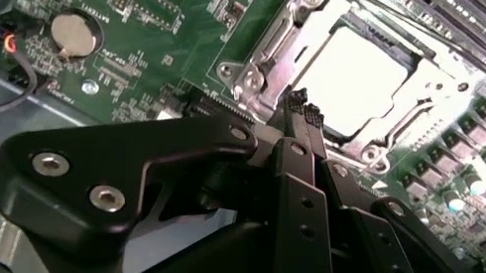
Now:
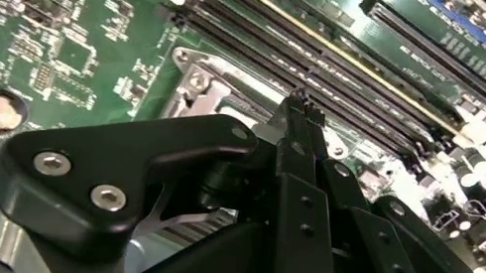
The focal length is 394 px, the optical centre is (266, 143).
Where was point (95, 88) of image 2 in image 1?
[184, 6]
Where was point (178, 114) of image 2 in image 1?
[283, 37]
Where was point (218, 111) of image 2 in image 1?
[332, 33]
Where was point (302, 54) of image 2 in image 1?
out of view
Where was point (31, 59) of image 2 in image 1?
out of view
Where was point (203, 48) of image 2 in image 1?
out of view
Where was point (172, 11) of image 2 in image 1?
out of view
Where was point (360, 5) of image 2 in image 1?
out of view
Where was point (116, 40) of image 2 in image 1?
out of view
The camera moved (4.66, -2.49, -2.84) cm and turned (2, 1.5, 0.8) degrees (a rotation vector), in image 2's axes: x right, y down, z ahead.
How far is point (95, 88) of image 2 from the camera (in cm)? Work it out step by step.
Match in image 1: (184, 6)
Lens distortion: small
With the camera's turn undone = (184, 6) rotated by (-2, -1.5, -0.8) degrees = (172, 22)
Shift in x = 172 − 95 = 77 px
Pixels from centre = 172 − 266 = -94 px
Depth = (focal length × move right − pixels from centre × move ahead) / shift = (394 × 4.66 − (-94) × (-2.84)) / 77 = (1836.04 − 266.96) / 77 = 1569.08 / 77 = 20.4 cm
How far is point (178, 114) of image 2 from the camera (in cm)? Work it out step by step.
Match in image 1: (283, 37)
Lens distortion: small
With the camera's turn undone = (283, 37) rotated by (-2, -1.5, -0.8) degrees = (271, 52)
Shift in x = 271 − 178 = 93 px
Pixels from centre = 271 − 266 = 5 px
Depth = (focal length × move right − pixels from centre × move ahead) / shift = (394 × 4.66 − 5 × (-2.84)) / 93 = (1836.04 − (-14.2)) / 93 = 1850.24 / 93 = 19.9 cm
